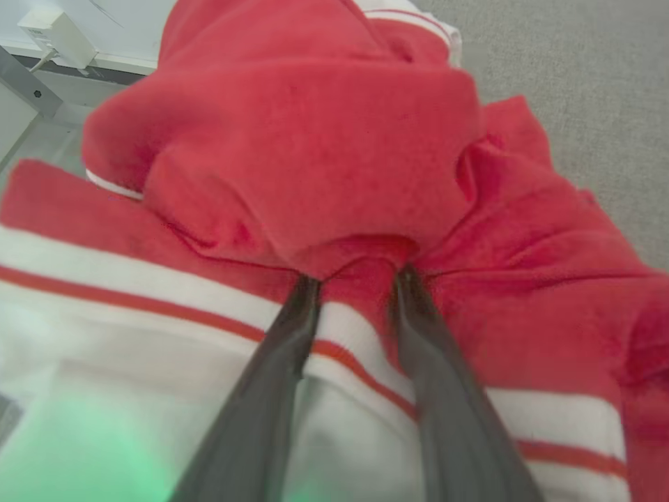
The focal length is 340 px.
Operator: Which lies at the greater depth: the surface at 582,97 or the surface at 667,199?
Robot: the surface at 582,97
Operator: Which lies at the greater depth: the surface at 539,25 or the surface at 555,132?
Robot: the surface at 539,25
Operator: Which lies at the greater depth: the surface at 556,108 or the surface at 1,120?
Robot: the surface at 1,120
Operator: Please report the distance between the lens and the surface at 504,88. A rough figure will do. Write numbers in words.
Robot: one hundred thirty-seven millimetres
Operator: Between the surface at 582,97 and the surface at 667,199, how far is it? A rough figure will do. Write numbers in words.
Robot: fifty-two millimetres
